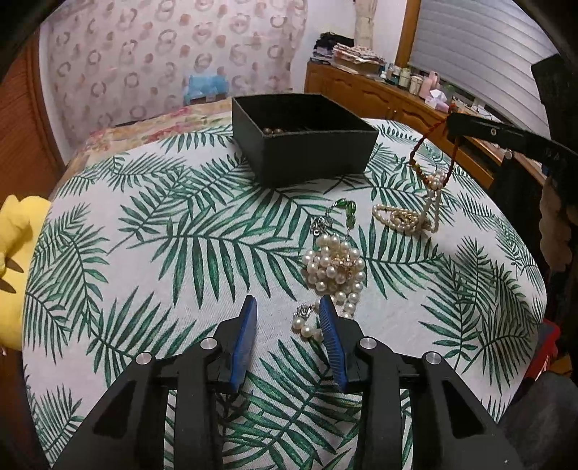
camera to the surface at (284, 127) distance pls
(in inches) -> Approximately 10.9 in.
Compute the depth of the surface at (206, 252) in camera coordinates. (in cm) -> Approximately 15.9 cm.
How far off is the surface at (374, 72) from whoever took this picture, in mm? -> Approximately 1266 mm.
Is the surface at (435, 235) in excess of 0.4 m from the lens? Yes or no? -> No.
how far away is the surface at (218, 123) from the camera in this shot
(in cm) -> Approximately 94.0 cm.
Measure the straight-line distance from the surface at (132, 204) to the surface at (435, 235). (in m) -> Approximately 0.313 m.
